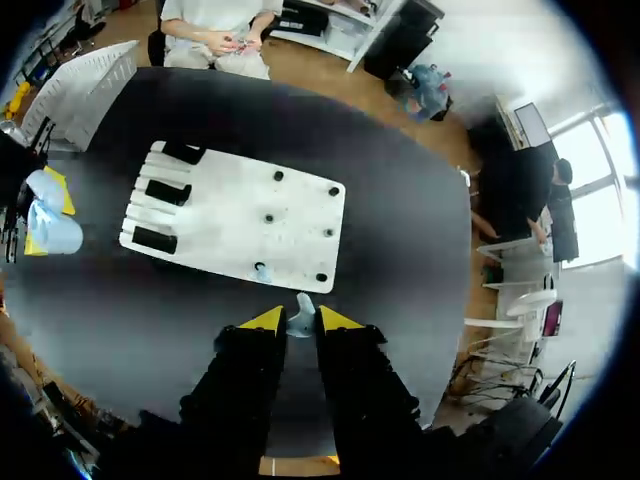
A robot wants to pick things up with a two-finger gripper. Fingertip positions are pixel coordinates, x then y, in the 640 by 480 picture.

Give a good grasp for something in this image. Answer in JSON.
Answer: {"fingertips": [[165, 213], [176, 181]]}

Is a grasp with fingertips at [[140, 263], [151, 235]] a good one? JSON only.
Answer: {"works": false, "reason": "finger_hits_object"}

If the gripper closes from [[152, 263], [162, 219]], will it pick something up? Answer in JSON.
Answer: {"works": true}

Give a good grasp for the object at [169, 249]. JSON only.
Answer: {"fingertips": [[155, 258], [163, 224]]}

